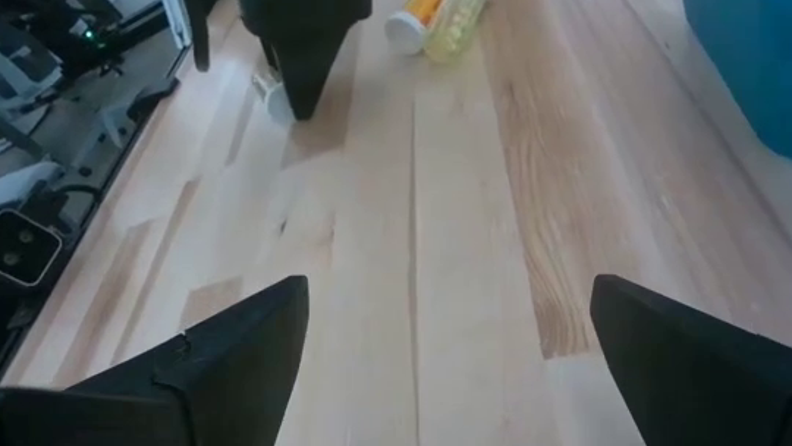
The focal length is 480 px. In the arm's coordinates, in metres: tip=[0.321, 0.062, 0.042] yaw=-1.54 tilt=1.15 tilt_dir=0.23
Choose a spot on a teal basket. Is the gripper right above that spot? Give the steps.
Teal basket: at (788, 40)
Spot straight below the gripper: (518, 389)
Offset right in the image ≈ 0.092 m
Offset up in the image ≈ 0.050 m
Image right, in the arm's axes = (cos(yaw), sin(yaw)) = (cos(-1.54), sin(-1.54)) = (0.031, -1.000)
Image up, in the arm's axes = (-sin(yaw), cos(yaw)) = (1.000, 0.031)
Move = offset right · image right + offset up · image up = 0.092 · (0.031, -1.000) + 0.050 · (1.000, 0.031) = (0.053, -0.090) m
Target = tip + move = (0.321, 0.062) + (0.053, -0.090) = (0.374, -0.028) m
Length of the move = √(0.053² + (-0.090)²) = 0.104 m
Lined up (within 0.02 m)? 0.104 ≥ 0.02, so no
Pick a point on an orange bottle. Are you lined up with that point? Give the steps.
Orange bottle: at (409, 22)
Spot straight below the gripper: (518, 389)
Offset right in the image ≈ -0.024 m
Offset up in the image ≈ 0.217 m
Image right, in the arm's axes = (cos(yaw), sin(yaw)) = (cos(-1.54), sin(-1.54)) = (0.031, -1.000)
Image up, in the arm's axes = (-sin(yaw), cos(yaw)) = (1.000, 0.031)
Move = offset right · image right + offset up · image up = -0.024 · (0.031, -1.000) + 0.217 · (1.000, 0.031) = (0.216, 0.031) m
Target = tip + move = (0.321, 0.062) + (0.216, 0.031) = (0.537, 0.093) m
Length of the move = √(0.216² + 0.031²) = 0.218 m
Lined up (within 0.02 m)? 0.218 ≥ 0.02, so no
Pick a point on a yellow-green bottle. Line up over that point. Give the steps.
Yellow-green bottle: at (461, 8)
Spot straight below the gripper: (518, 389)
Offset right in the image ≈ 0.006 m, after correcting for the viewing angle (in raw pixels, the point is left of the landing spot)
Offset up in the image ≈ 0.224 m
Image right, in the arm's axes = (cos(yaw), sin(yaw)) = (cos(-1.54), sin(-1.54)) = (0.031, -1.000)
Image up, in the arm's axes = (-sin(yaw), cos(yaw)) = (1.000, 0.031)
Move = offset right · image right + offset up · image up = 0.006 · (0.031, -1.000) + 0.224 · (1.000, 0.031) = (0.224, 0.001) m
Target = tip + move = (0.321, 0.062) + (0.224, 0.001) = (0.545, 0.063) m
Length of the move = √(0.224² + 0.001²) = 0.224 m
Lined up already (within 0.02 m)? 0.224 ≥ 0.02, so no
